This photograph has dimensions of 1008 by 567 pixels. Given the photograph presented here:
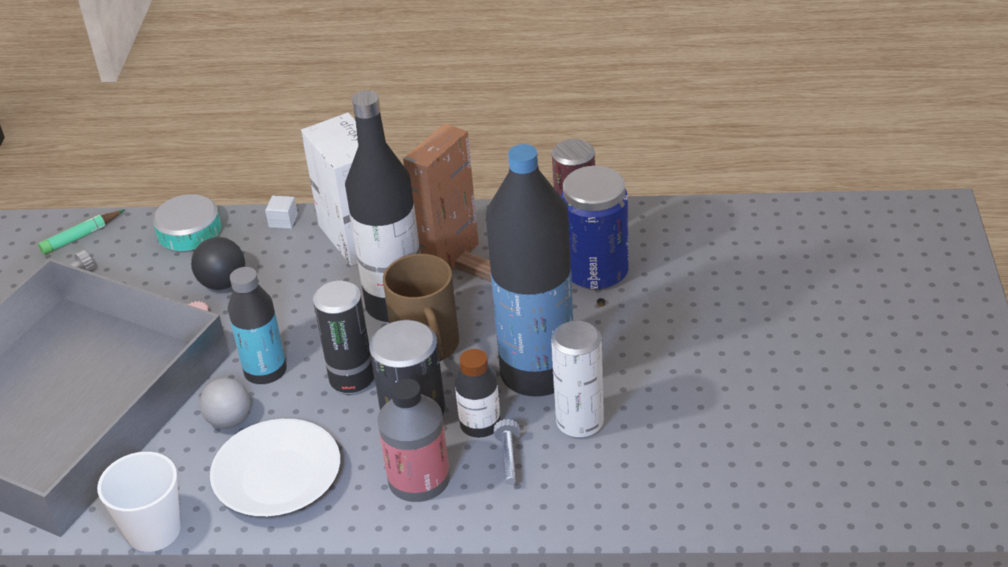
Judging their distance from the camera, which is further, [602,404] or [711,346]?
[711,346]

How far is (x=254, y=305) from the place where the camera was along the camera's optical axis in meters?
1.677

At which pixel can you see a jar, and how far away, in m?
(597, 226), 1.763 m

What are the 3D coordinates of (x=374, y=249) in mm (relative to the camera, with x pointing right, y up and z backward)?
(-151, 40, -1739)

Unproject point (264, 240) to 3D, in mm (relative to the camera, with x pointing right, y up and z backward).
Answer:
(-314, 56, -1951)

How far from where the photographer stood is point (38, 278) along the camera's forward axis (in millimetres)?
1834

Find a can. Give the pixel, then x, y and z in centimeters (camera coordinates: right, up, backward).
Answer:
(343, 336), at (-17.9, -5.9, -166.1)

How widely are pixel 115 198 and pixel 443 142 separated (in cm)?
160.7

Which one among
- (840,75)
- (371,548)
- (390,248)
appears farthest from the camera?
(840,75)

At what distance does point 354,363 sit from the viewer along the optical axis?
1691 mm

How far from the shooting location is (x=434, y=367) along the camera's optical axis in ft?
5.339

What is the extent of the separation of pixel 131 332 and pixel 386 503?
43.9cm

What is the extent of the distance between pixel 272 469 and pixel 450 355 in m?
0.258

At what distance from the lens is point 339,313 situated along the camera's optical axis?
5.375 feet

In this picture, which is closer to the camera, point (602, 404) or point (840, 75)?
point (602, 404)

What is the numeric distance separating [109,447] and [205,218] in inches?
16.24

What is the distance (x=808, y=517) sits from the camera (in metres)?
1.543

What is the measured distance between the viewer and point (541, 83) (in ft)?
11.242

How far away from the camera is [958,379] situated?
5.506ft
